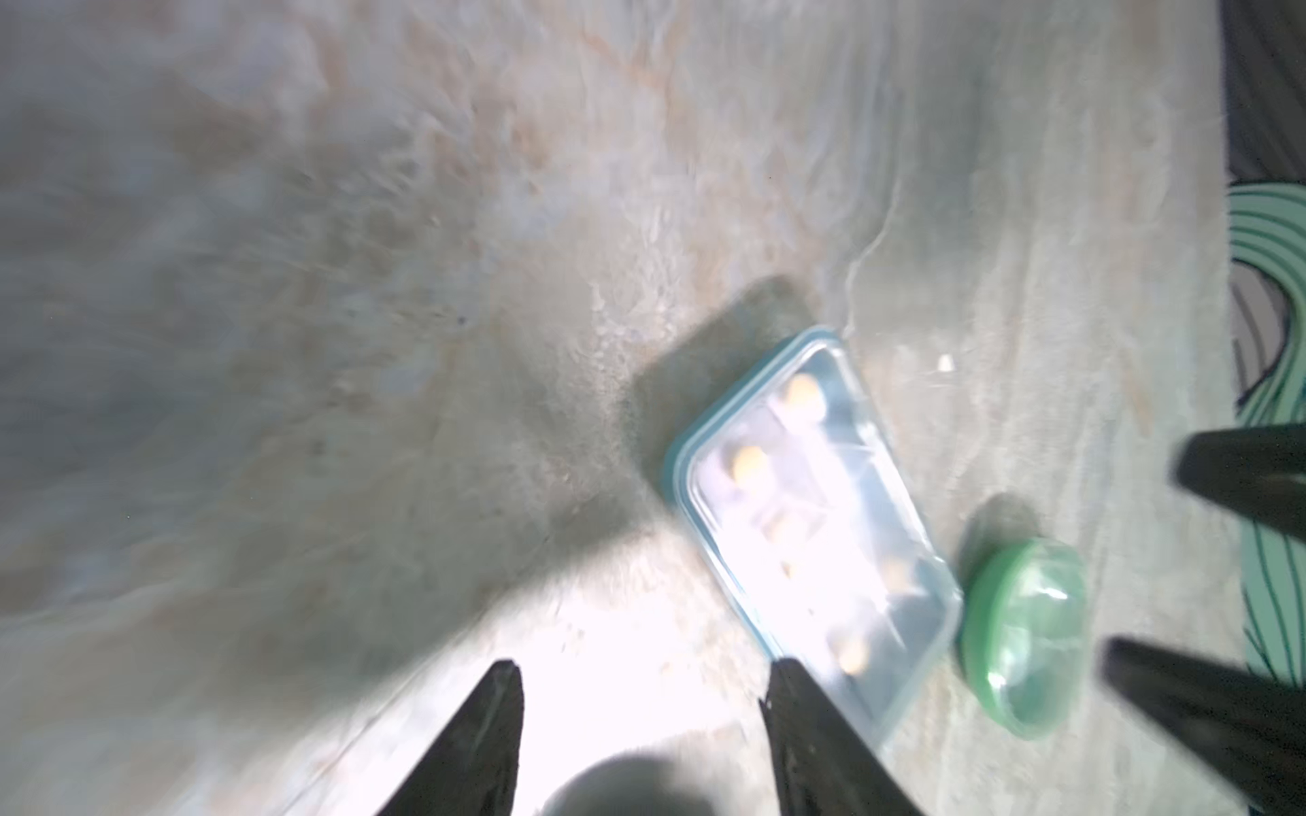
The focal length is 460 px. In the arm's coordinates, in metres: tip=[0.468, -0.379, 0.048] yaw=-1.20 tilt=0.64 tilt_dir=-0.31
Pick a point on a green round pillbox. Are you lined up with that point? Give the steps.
Green round pillbox: at (1026, 627)
Spot straight below the gripper: (594, 610)
Gap right in the picture ~ 0.184 m
Gap up in the picture ~ -0.033 m
Picture right, in the arm's axes = (cos(yaw), sin(yaw)) = (cos(-1.20), sin(-1.20)) = (0.362, -0.932)
Picture up, in the arm's axes = (-sin(yaw), cos(yaw)) = (0.932, 0.362)
Move = gap right * picture right + gap up * picture up = 0.184 * (0.362, -0.932) + (-0.033) * (0.932, 0.362) = (0.036, -0.183) m
New position = tip + move = (0.468, -0.379) + (0.036, -0.183) = (0.504, -0.562) m
Length of the move = sqrt(0.036**2 + (-0.183)**2) = 0.187 m
Lined up (within 0.02 m)? 0.187 >= 0.02, so no
